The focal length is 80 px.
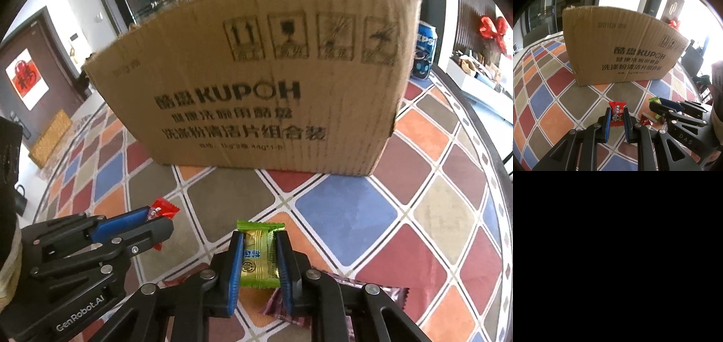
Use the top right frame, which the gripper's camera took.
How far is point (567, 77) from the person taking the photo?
0.17 meters

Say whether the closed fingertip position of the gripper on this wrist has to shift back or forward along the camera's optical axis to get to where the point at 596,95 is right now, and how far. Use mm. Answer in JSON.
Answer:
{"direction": "forward", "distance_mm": 31}

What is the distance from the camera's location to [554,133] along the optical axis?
0.10 metres

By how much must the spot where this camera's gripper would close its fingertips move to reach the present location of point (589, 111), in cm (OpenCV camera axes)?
(-5.2, 0.7, 1.1)

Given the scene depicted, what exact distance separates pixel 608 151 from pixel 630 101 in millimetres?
108

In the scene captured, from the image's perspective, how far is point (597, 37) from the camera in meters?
0.08

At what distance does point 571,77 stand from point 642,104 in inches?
7.02

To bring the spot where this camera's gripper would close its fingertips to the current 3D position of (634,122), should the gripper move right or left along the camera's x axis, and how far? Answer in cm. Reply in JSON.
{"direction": "right", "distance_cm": 2.2}

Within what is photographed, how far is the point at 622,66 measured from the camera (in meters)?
0.14

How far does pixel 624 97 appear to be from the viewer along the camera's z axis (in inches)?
6.71

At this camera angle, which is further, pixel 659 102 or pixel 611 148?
pixel 659 102

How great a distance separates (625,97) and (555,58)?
0.27 m

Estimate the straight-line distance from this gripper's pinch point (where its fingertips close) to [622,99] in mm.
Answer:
42

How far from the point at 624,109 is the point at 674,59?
6.13 inches

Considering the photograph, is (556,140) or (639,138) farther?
(556,140)

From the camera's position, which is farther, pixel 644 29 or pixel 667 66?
pixel 667 66

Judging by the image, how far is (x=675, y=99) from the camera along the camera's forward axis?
0.632 ft

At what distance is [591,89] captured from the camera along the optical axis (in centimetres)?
16.7

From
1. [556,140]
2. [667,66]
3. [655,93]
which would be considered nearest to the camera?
[556,140]

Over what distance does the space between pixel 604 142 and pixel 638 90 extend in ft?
0.47

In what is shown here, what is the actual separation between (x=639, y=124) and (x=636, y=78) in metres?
0.12

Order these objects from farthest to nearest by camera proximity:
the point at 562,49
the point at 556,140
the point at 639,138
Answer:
the point at 562,49
the point at 556,140
the point at 639,138

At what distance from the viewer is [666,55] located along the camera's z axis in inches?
5.05

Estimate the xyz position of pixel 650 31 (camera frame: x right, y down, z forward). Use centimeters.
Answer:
(4.6, -7.8, 8.2)

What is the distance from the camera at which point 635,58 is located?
0.13 metres

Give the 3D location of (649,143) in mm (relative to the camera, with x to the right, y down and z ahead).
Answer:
(27, 44, 51)

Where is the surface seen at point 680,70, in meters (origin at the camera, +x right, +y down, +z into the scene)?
(0.309, -0.091, 0.295)
